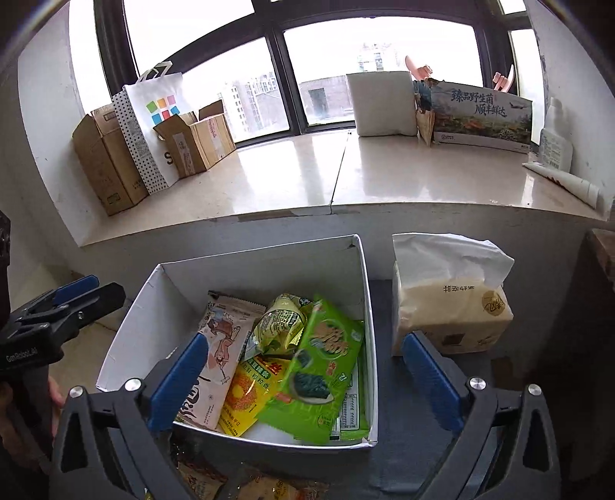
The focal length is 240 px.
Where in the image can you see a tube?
(565, 182)

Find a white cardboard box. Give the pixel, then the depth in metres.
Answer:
[168, 292], 0.323 metres

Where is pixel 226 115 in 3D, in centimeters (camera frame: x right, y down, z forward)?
(-28.9, -57.2, 73.0)

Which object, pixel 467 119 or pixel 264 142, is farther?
pixel 264 142

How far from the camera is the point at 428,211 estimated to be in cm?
26.4

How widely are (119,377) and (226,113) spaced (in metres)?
0.886

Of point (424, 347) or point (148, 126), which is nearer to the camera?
point (424, 347)

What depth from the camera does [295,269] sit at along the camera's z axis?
286 millimetres

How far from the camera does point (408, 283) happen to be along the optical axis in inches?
8.97

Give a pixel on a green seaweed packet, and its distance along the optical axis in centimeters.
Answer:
(323,369), 22.4 centimeters

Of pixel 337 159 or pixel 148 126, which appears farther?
pixel 148 126

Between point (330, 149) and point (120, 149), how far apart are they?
0.667m

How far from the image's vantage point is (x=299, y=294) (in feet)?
1.016

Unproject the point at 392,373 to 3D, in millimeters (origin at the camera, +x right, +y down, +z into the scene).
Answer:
(104, 125, 242)

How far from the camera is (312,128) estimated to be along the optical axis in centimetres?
72.3

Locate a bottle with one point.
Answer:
[555,142]

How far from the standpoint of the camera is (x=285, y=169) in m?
0.448

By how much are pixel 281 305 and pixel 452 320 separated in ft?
0.611

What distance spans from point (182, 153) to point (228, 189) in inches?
13.98

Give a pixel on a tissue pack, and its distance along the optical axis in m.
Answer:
[449,303], 0.203 m

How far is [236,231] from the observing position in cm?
36.1

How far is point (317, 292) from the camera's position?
305 millimetres

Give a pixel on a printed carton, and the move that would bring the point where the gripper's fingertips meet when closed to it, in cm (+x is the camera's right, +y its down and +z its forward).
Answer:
(480,115), offset (40.9, -38.7, 21.6)
